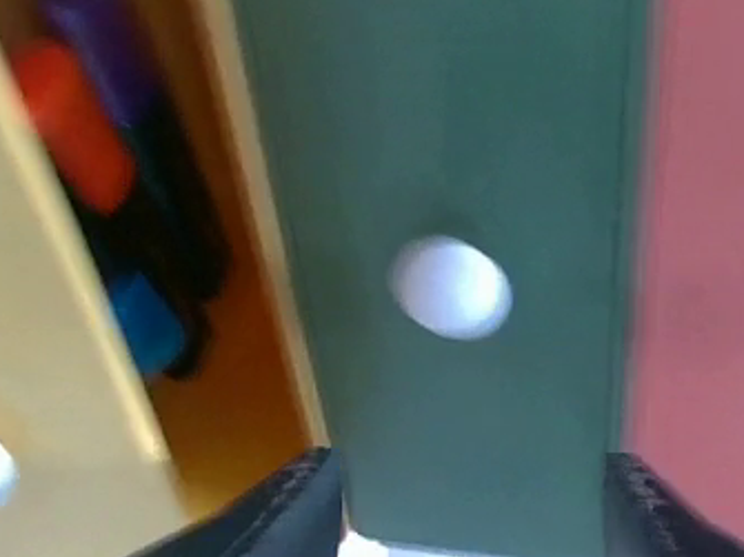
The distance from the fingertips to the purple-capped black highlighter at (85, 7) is 0.144 meters.
